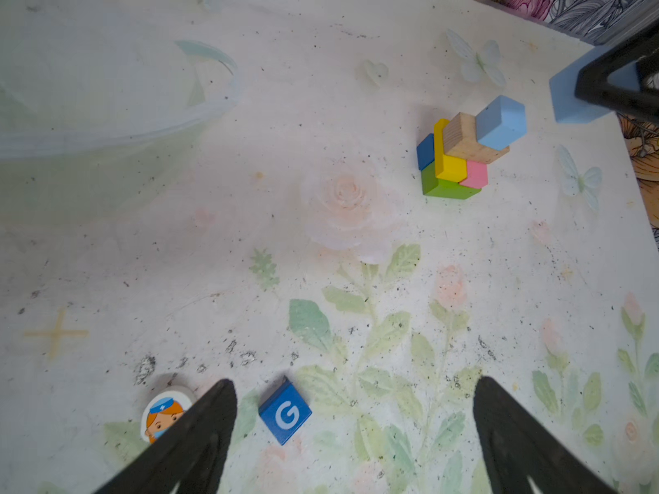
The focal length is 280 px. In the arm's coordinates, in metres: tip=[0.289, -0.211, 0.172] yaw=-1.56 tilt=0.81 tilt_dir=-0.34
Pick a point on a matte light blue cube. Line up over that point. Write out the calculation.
Matte light blue cube: at (503, 117)
Spot straight below the gripper: (290, 354)
Gap right in the image ~ 0.156 m
Gap up in the image ~ 0.185 m
Image right, in the arm's axes = (cos(yaw), sin(yaw)) = (cos(-1.56), sin(-1.56)) = (0.011, -1.000)
Image up, in the arm's axes = (-sin(yaw), cos(yaw)) = (1.000, 0.011)
Move = gap right * image right + gap up * image up = 0.156 * (0.011, -1.000) + 0.185 * (1.000, 0.011) = (0.187, -0.154) m
Target = tip + move = (0.289, -0.211) + (0.187, -0.154) = (0.476, -0.365) m
Distance to move = sqrt(0.187**2 + (-0.154)**2) = 0.242 m
Lined up to begin with (within 0.02 m)? 0.242 >= 0.02, so no
